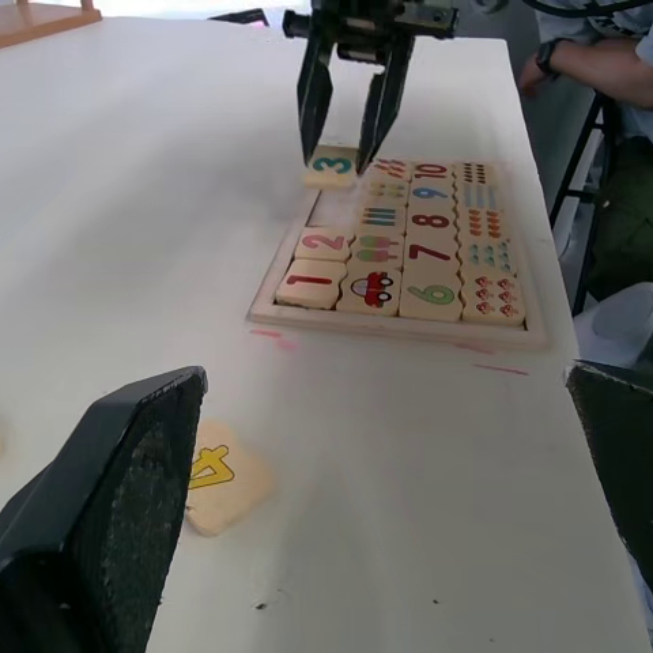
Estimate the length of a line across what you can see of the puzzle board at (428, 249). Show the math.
True span ≈ 12.7 cm
Endpoints: (283, 239), (525, 257)
Apparent span = √((525 - 283)² + (257 - 239)²) = 243 px
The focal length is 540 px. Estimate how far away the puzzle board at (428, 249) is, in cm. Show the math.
Distance = focal length × true span / apparent span = 540 × 12.7 / 243 = 28.2 cm
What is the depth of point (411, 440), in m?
0.187
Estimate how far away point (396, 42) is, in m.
0.292
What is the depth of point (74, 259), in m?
0.283
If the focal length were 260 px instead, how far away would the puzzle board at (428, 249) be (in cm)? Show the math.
Distance = focal length × true span / apparent span = 260 × 12.7 / 243 = 13.6 cm
